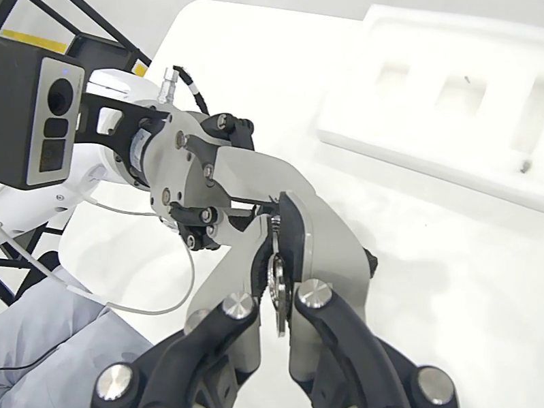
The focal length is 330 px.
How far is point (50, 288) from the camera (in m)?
0.700
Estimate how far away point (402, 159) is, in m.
0.411
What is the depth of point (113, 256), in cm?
57.4
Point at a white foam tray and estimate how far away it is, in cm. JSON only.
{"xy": [480, 103], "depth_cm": 38.6}
